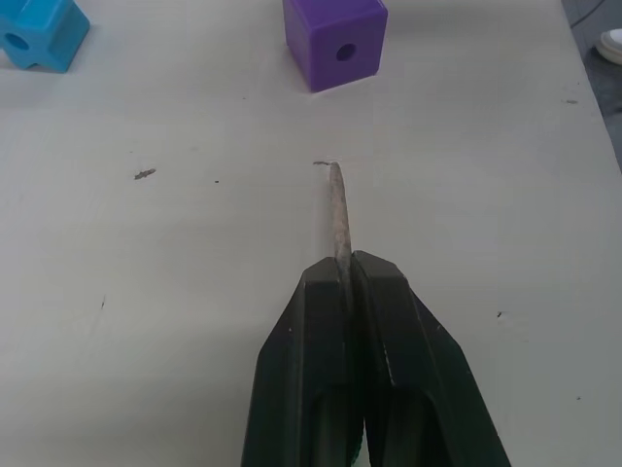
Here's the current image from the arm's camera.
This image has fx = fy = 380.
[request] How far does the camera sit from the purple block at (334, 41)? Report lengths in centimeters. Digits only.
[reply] 13.1
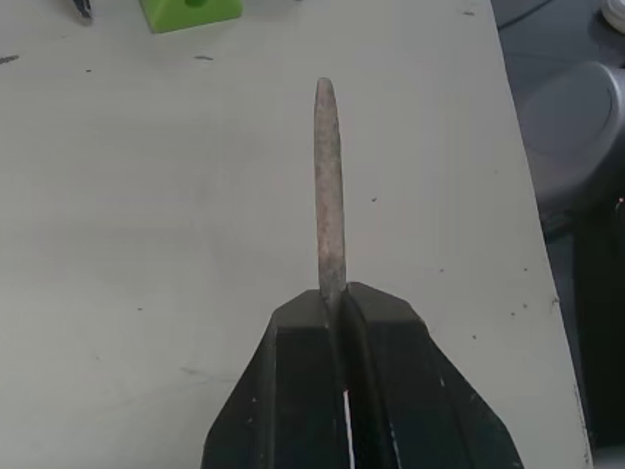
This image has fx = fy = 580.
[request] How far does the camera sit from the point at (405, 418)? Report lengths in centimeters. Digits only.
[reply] 6.4
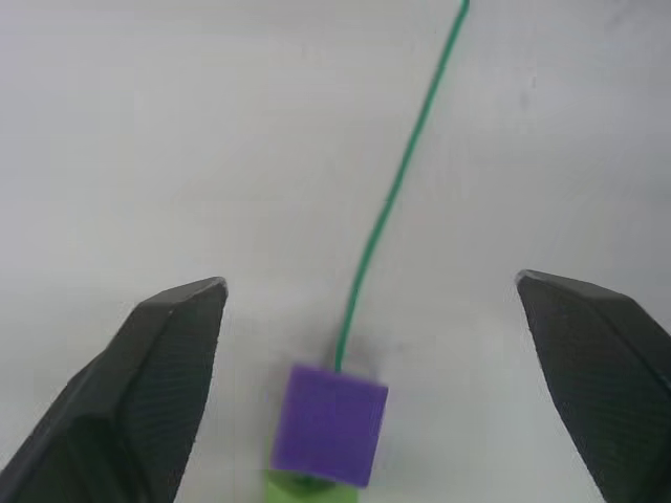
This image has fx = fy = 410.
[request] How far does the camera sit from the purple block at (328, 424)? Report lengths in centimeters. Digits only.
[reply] 11.5
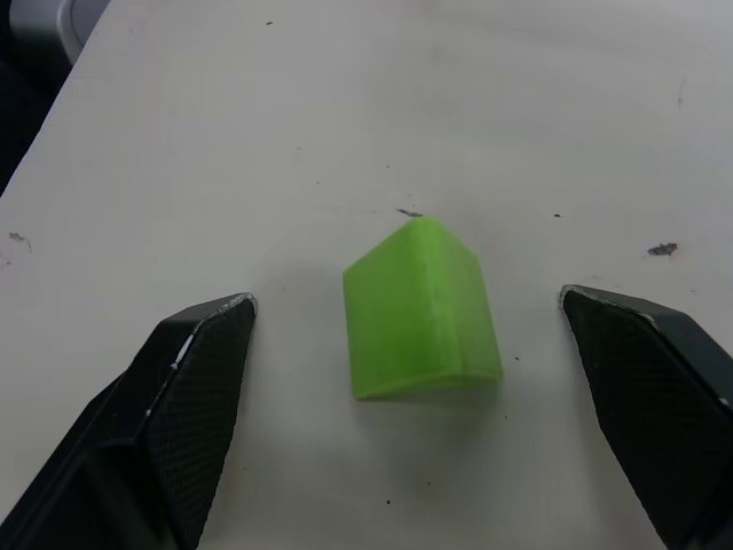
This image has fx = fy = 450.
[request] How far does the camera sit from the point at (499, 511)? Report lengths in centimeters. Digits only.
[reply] 8.6
